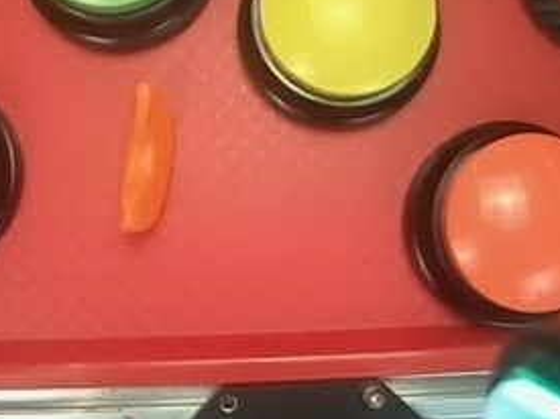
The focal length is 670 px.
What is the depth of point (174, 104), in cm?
30.3
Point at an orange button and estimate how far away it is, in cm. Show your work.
Position in the image: (532, 214)
Edges: (530, 133), (530, 312)
Apparent size = 312 - 133 = 179 px
Real size: about 7.2 cm
Depth = focal length * real size / apparent size = 670 * 7.2 / 179 = 26.9 cm
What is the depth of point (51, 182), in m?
0.299
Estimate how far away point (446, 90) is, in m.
0.306
